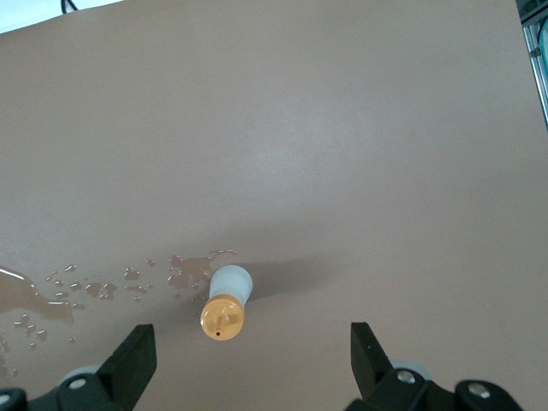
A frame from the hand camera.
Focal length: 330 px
How far must the end effector move forward until its tips are level with the bottle seen at (221,318)? Measure in centimeters. Return JSON.
Answer:
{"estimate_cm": 23.2}
Is the bottle seen at (221,318) to the gripper's left or to its right? Return JSON.
Answer:
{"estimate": "left"}
